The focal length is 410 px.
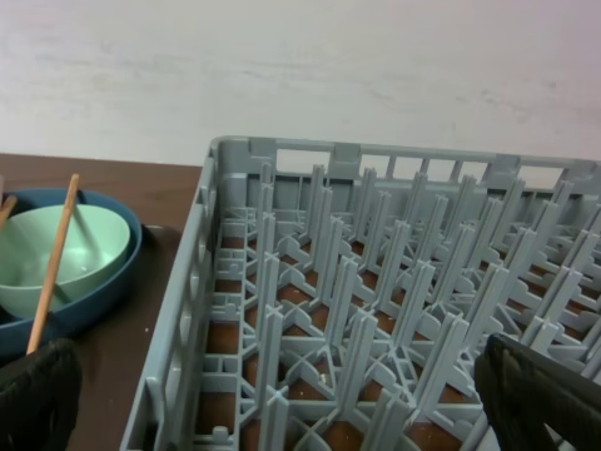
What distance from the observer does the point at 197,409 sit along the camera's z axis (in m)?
0.256

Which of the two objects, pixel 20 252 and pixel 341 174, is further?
pixel 341 174

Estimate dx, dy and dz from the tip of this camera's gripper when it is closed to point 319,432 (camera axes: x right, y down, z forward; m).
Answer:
(0.019, 0.093, 0.156)

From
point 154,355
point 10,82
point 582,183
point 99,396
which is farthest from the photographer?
point 10,82

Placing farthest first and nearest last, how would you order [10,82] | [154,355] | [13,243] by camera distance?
[10,82]
[13,243]
[154,355]

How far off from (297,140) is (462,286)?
0.222 m

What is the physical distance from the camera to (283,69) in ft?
1.797

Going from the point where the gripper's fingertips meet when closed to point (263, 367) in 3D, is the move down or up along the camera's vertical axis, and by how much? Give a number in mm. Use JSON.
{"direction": "down", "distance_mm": 51}

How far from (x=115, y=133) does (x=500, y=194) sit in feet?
1.677

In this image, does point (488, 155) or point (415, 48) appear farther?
point (415, 48)

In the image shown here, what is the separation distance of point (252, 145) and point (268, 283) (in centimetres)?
20.8

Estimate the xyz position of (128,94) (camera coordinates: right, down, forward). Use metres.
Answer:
(-0.239, -0.181, 0.544)

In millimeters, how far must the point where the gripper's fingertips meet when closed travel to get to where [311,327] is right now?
232

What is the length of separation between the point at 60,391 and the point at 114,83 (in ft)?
1.791

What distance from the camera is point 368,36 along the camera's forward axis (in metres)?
0.538

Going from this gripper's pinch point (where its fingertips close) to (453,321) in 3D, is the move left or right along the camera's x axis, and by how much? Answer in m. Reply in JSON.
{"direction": "right", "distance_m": 0.100}

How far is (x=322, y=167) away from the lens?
0.415m

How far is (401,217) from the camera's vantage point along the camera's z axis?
0.466 m

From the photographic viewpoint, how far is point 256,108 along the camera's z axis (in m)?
0.570

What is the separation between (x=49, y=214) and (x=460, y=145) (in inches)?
21.68

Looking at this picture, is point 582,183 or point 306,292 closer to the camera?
point 306,292

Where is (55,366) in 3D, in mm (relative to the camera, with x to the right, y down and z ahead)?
(-52, 30, 82)

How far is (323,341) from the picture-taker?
12.23 inches

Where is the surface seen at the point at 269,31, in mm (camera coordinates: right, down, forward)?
(-41, -252, 524)

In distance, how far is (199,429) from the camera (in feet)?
0.825

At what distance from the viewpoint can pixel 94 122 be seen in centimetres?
55.9

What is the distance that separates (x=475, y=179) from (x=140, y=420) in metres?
0.405
